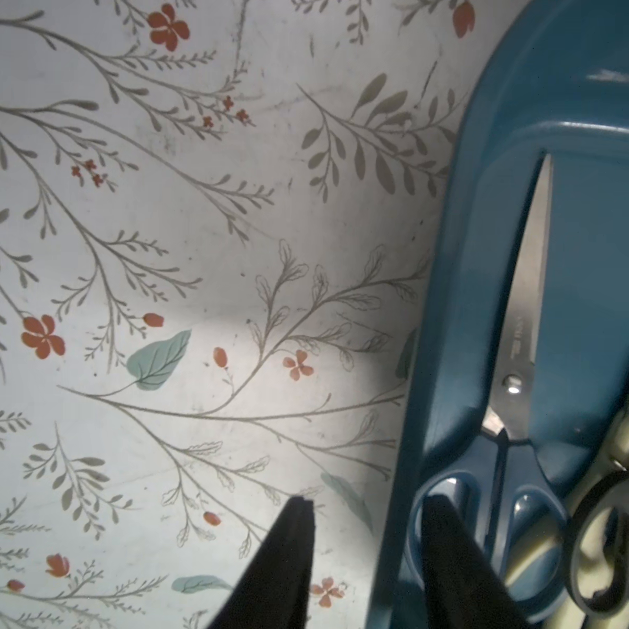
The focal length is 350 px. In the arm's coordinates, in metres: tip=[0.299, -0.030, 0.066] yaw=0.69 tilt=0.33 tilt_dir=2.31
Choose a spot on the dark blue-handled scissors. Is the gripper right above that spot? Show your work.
Dark blue-handled scissors: at (497, 470)
Where the gripper would land: (365, 420)
Error right in the picture ≈ 0.052 m
Error up in the picture ≈ -0.013 m
Picture right, in the arm's axes = (cos(yaw), sin(yaw)) = (cos(0.69), sin(0.69)) = (0.771, 0.637)
Picture up, in the arm's axes = (-sin(yaw), cos(yaw)) = (-0.637, 0.771)
Move = error right × picture right + error up × picture up = 0.052 × (0.771, 0.637) + (-0.013) × (-0.637, 0.771) = (0.048, 0.023) m
Target = tip + move = (0.299, -0.030) + (0.048, 0.023) = (0.347, -0.007) m
Length of the move = √(0.048² + 0.023²) = 0.053 m
Lined up (within 0.02 m)? 0.053 ≥ 0.02, so no
